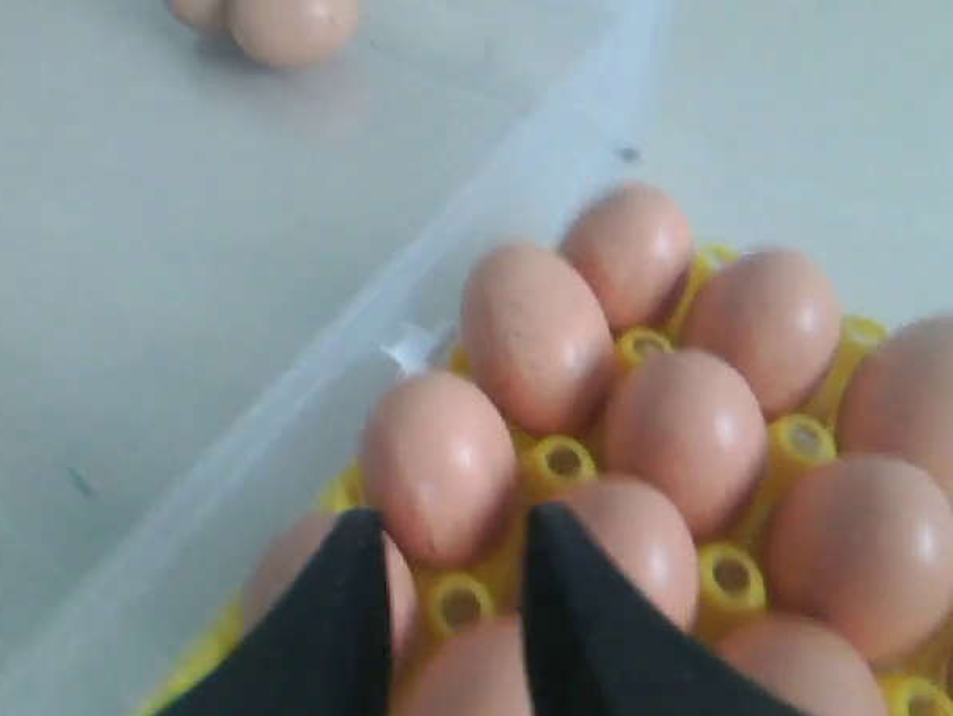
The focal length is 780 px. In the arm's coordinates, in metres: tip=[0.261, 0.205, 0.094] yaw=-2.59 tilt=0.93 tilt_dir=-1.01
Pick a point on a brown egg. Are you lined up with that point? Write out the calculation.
Brown egg: at (470, 696)
Spot straight below the gripper: (448, 644)
Offset right in the image ≈ 0.005 m
Offset up in the image ≈ -0.010 m
Image right, in the arm's axes = (cos(yaw), sin(yaw)) = (cos(-2.59), sin(-2.59)) = (-0.852, -0.524)
Image up, in the arm's axes = (-sin(yaw), cos(yaw)) = (0.524, -0.852)
Move = offset right × image right + offset up × image up = 0.005 × (-0.852, -0.524) + (-0.010) × (0.524, -0.852) = (-0.010, 0.006) m
Target = tip + move = (0.261, 0.205) + (-0.010, 0.006) = (0.251, 0.211) m
Distance to move = √((-0.010)² + 0.006²) = 0.012 m
Lined up (within 0.02 m)? 0.012 < 0.02, so yes
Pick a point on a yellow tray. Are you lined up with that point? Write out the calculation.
Yellow tray: at (556, 463)
Spot straight below the gripper: (448, 644)
Offset right in the image ≈ 0.030 m
Offset up in the image ≈ 0.052 m
Image right, in the arm's axes = (cos(yaw), sin(yaw)) = (cos(-2.59), sin(-2.59)) = (-0.852, -0.524)
Image up, in the arm's axes = (-sin(yaw), cos(yaw)) = (0.524, -0.852)
Move = offset right × image right + offset up × image up = 0.030 × (-0.852, -0.524) + 0.052 × (0.524, -0.852) = (0.002, -0.060) m
Target = tip + move = (0.261, 0.205) + (0.002, -0.060) = (0.263, 0.145) m
Distance to move = √(0.002² + (-0.060)²) = 0.060 m
Lined up (within 0.02 m)? 0.060 ≥ 0.02, so no
